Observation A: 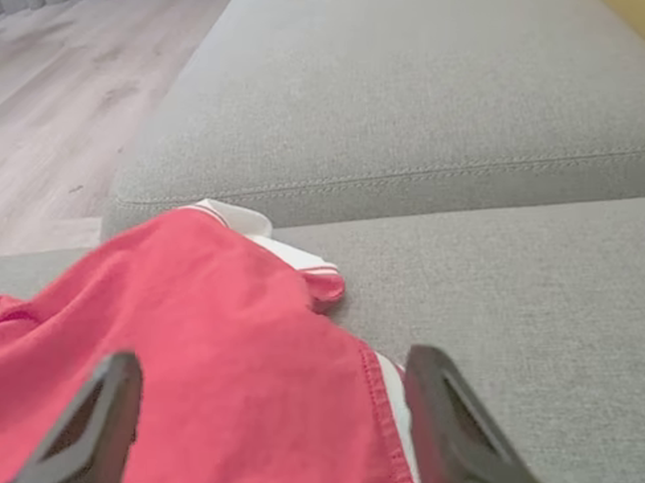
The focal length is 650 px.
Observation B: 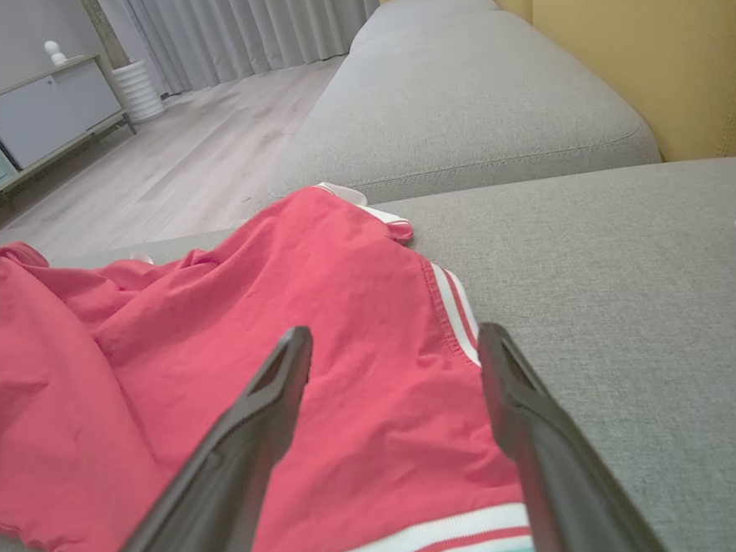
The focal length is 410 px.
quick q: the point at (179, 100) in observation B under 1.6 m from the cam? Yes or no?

no

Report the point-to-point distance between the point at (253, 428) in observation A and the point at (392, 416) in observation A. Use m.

0.049 m

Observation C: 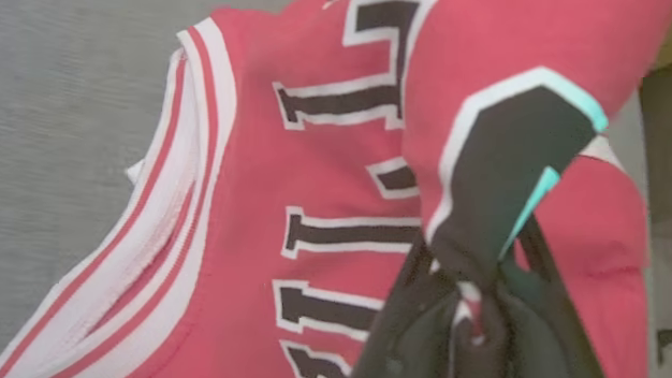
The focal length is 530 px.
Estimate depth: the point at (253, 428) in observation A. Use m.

0.227 m

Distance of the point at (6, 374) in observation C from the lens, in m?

0.227 m

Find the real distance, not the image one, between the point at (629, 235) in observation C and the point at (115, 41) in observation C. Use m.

0.257 m

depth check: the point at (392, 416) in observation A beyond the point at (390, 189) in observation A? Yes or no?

no

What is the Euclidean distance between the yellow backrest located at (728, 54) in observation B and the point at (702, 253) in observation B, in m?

0.331 m

